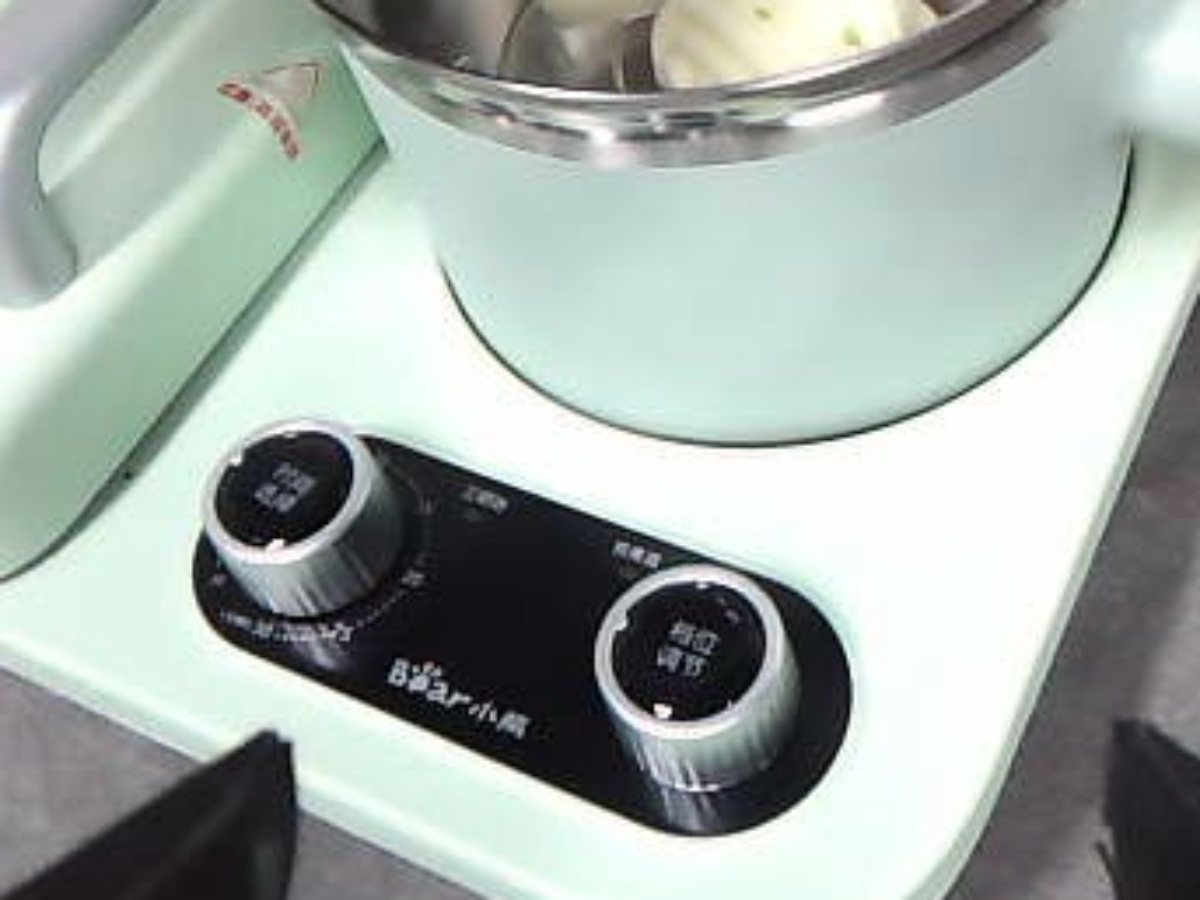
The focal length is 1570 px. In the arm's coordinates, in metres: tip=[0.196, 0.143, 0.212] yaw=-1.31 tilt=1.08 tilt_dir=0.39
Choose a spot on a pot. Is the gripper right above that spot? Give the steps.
Pot: pixel (771, 267)
Going straight down, the gripper lands: below the image
Error right in the image ≈ -0.005 m
Error up in the image ≈ 0.132 m
Image right, in the arm's axes = (cos(yaw), sin(yaw)) = (cos(-1.31), sin(-1.31)) = (0.258, -0.966)
Image up, in the arm's axes = (-sin(yaw), cos(yaw)) = (0.966, 0.258)
Move = error right · image right + error up · image up = -0.005 · (0.258, -0.966) + 0.132 · (0.966, 0.258) = (0.126, 0.039) m
New position = tip + move = (0.196, 0.143) + (0.126, 0.039) = (0.322, 0.182) m
Distance to move = √(0.126² + 0.039²) = 0.132 m
Lined up (within 0.02 m)? 0.132 ≥ 0.02, so no
